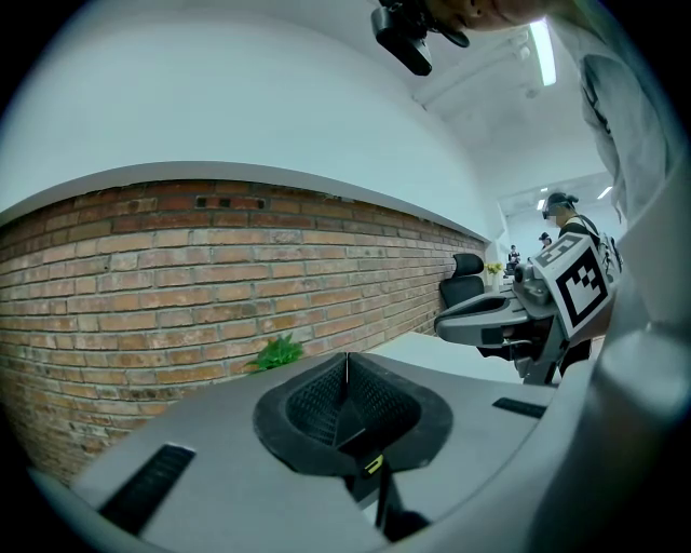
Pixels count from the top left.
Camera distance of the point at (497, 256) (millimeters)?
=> ~2308 mm
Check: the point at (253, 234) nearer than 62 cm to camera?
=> yes
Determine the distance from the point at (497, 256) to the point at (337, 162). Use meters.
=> ~3.234 m
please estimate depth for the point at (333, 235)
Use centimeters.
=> ~66.3 cm
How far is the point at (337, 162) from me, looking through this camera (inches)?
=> ~20.6 in
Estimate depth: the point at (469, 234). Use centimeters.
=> ~166.8 cm
